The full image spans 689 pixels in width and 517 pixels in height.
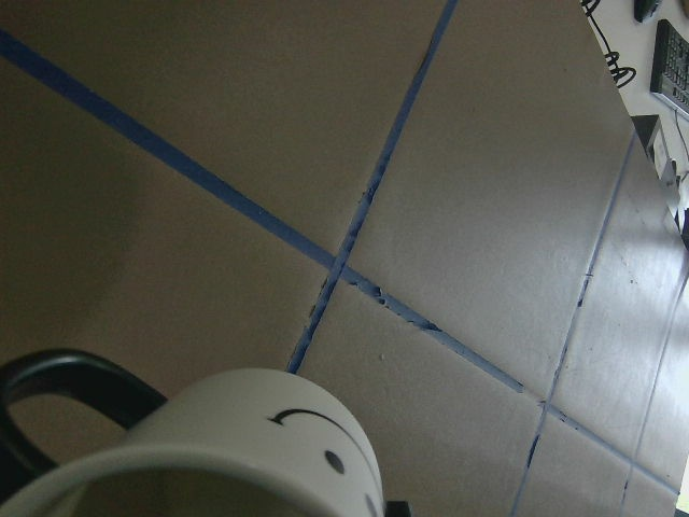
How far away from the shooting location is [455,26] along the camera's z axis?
39.8 cm

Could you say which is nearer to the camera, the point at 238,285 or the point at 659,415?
the point at 238,285

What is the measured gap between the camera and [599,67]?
0.576 m

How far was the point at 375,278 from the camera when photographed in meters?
0.376

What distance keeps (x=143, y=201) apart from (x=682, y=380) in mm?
1104

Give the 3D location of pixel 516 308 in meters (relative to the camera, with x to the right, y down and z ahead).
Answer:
(0.179, 0.050, 0.523)

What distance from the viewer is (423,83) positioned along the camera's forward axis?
1.255 feet

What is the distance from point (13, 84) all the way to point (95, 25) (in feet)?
0.151

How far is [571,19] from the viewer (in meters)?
0.518

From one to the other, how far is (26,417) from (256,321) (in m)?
0.128

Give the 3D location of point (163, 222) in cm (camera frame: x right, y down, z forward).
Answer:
(-9.6, -2.0, 26.4)

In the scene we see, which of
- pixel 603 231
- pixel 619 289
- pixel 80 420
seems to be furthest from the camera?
pixel 619 289

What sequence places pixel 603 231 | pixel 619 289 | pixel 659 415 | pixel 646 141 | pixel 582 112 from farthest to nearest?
pixel 659 415, pixel 646 141, pixel 619 289, pixel 603 231, pixel 582 112

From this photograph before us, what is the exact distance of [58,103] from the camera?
22.5 cm

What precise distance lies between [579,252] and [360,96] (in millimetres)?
394

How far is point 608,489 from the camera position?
0.788 meters

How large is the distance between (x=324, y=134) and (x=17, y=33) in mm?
171

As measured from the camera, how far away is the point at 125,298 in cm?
25.7

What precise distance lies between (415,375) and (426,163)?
0.581ft

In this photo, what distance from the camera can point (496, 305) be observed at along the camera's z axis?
0.496 meters

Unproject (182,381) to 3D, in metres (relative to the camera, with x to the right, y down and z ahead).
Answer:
(-0.092, 0.069, 0.284)

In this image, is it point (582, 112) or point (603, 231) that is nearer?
point (582, 112)
